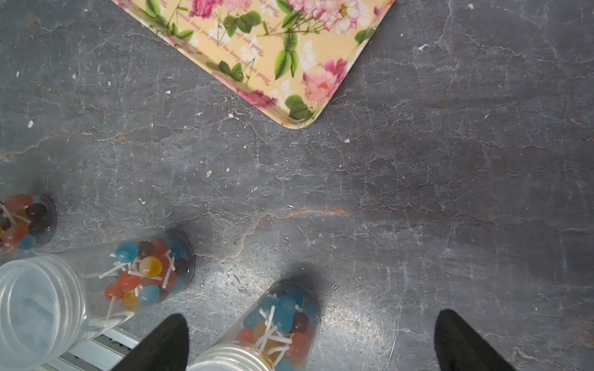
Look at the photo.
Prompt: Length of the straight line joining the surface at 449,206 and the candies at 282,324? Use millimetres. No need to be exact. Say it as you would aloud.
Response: One hundred fifty-two millimetres

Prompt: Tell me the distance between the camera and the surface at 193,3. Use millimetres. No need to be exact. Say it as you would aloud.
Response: Two hundred seventy-six millimetres

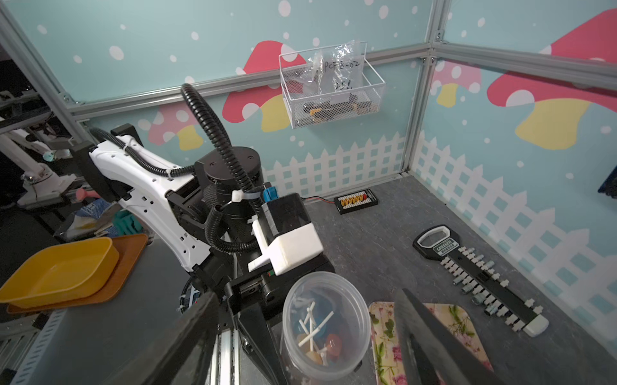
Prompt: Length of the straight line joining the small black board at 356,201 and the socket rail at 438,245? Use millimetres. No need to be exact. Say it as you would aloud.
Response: Two hundred seventy-eight millimetres

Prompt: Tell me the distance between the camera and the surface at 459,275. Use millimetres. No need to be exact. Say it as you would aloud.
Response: Five hundred fifty-one millimetres

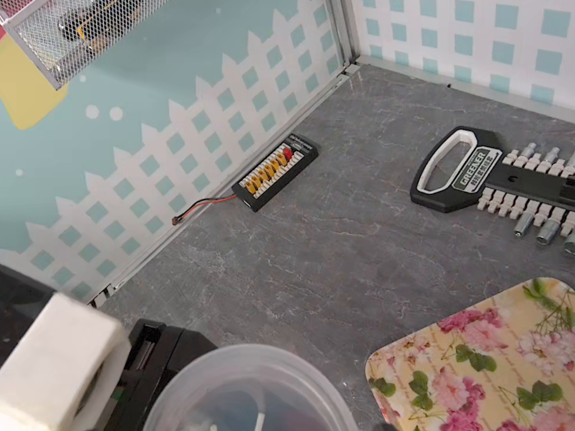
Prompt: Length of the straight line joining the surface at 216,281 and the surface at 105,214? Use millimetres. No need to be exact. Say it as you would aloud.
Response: Two hundred fifty-two millimetres

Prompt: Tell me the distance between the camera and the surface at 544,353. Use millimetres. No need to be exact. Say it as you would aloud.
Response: Four hundred twelve millimetres

